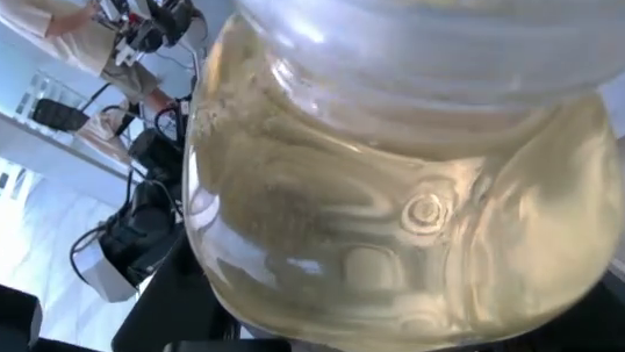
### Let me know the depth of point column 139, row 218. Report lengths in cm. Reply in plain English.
The distance between the lens and point column 139, row 218 is 63.2 centimeters.

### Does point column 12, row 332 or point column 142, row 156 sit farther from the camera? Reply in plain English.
Comparing how far point column 12, row 332 and point column 142, row 156 are from the camera, the farther is point column 142, row 156.

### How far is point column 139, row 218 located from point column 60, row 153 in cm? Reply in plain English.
A straight line from point column 139, row 218 to point column 60, row 153 would be 284.6 centimeters long.

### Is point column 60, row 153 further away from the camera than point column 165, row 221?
yep

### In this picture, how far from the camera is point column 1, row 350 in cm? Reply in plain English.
Point column 1, row 350 is at a depth of 24.1 centimeters.

